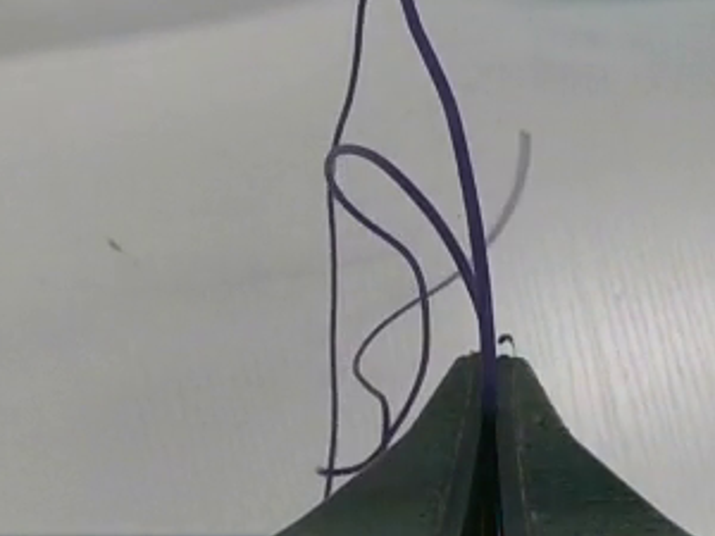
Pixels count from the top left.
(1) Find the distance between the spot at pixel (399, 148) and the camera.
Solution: Roughly 40.2 cm
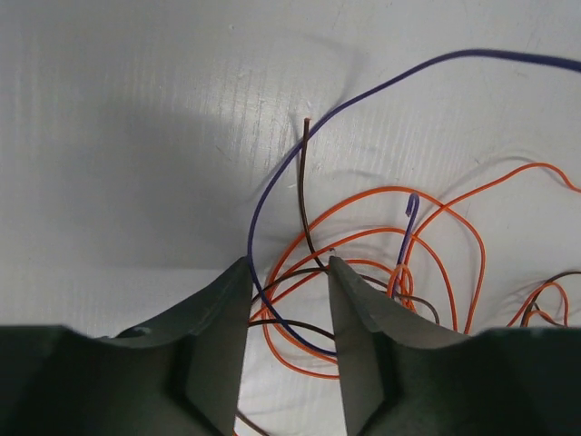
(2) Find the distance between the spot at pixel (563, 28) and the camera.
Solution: Roughly 16.6 cm
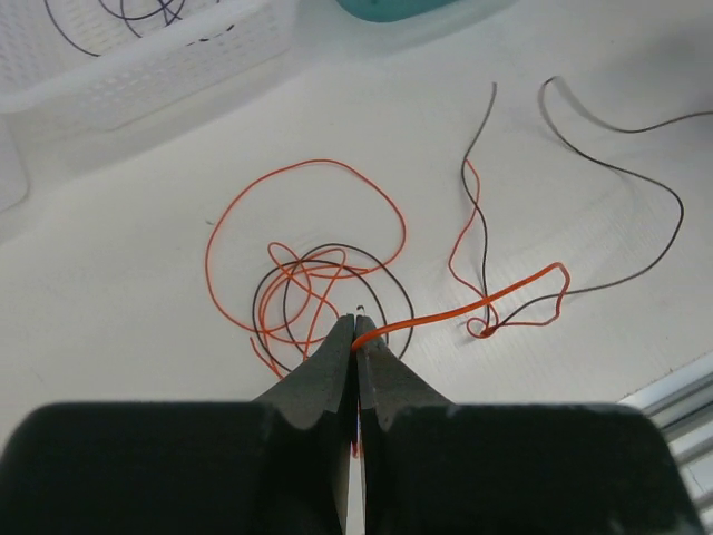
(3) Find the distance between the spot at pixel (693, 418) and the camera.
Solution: Roughly 32.1 cm
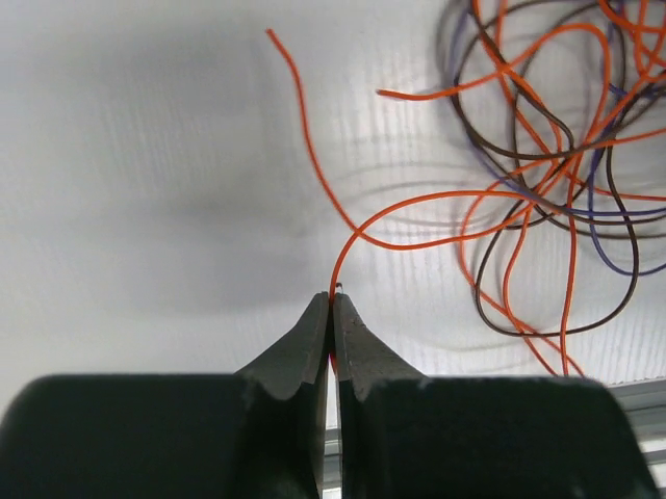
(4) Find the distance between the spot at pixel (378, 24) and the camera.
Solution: Roughly 14.6 cm
